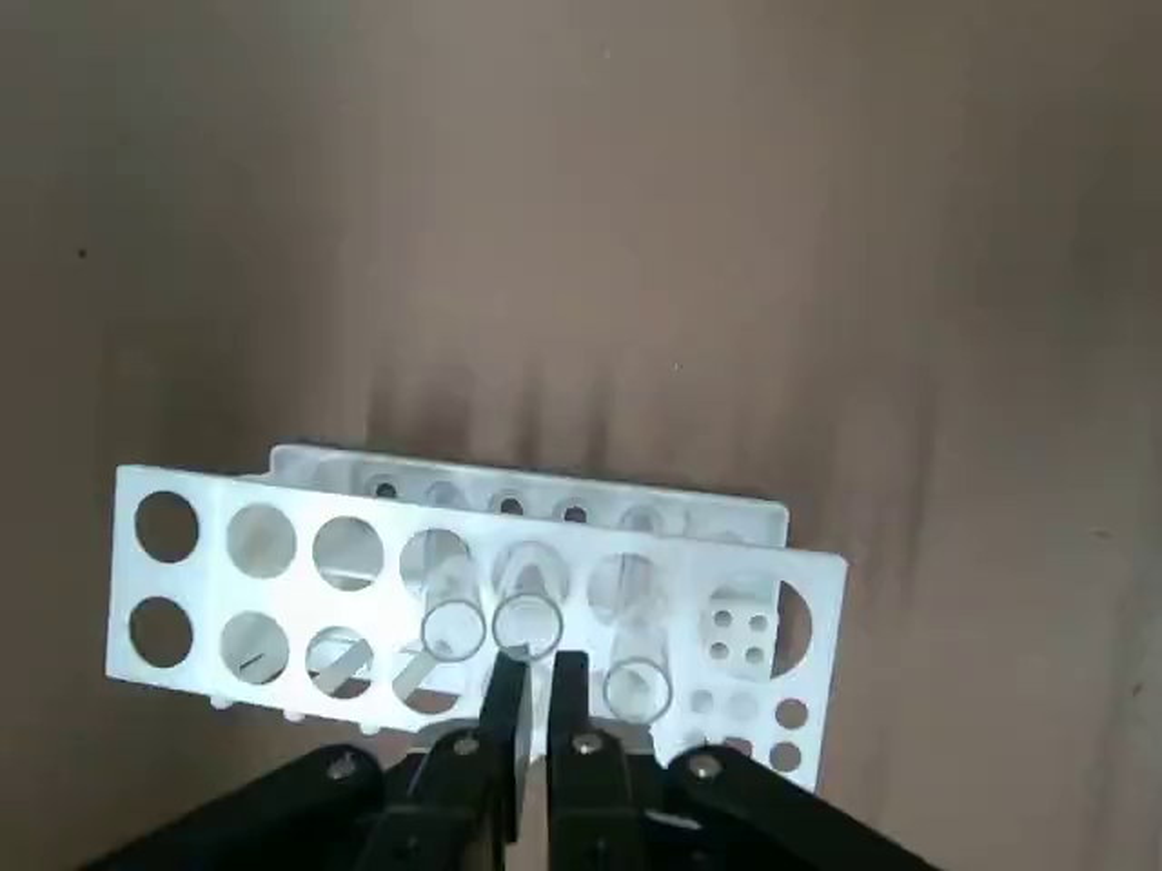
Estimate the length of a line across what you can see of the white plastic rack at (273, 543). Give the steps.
Actual size ≈ 21.8 cm
Edge pixels: (113, 558), (833, 650)
Size in the image = sqrt((833 - 113)^2 + (650 - 558)^2) = 726 px
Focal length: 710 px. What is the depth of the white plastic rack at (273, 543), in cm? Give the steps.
Depth = focal length * actual size / size in the image = 710 * 21.8 / 726 = 21.3 cm
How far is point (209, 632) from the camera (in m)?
0.21
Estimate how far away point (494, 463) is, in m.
0.30
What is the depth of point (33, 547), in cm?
32.9
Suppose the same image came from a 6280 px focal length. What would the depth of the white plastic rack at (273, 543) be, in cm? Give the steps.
Depth = focal length * actual size / size in the image = 6280 * 21.8 / 726 = 188.6 cm
